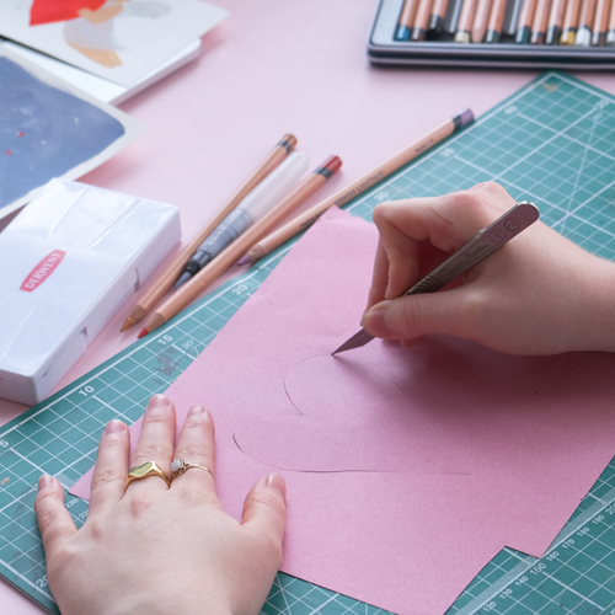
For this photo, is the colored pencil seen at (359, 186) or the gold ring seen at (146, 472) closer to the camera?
the gold ring
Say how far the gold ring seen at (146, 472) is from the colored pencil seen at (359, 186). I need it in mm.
approx. 246 mm
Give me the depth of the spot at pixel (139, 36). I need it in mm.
approx. 774 mm
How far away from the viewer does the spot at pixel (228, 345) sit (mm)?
approx. 586 mm
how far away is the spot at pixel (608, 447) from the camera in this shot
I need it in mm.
approx. 537 mm
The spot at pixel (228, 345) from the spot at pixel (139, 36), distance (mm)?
approx. 286 mm
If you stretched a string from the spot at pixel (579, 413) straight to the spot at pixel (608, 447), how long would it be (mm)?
approx. 22 mm
